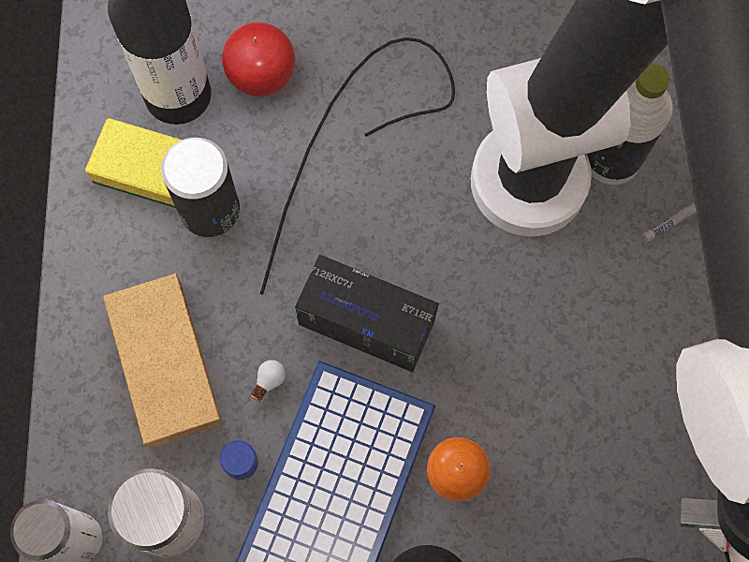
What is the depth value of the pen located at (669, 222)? 118.8 cm
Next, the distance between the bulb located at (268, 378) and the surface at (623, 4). 55.8 cm
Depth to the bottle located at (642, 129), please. 108.3 cm
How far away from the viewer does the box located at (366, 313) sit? 109.1 cm
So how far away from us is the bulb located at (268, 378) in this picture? 111.6 cm
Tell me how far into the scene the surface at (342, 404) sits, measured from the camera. 111.9 cm
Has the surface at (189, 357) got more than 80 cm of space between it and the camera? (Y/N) Y
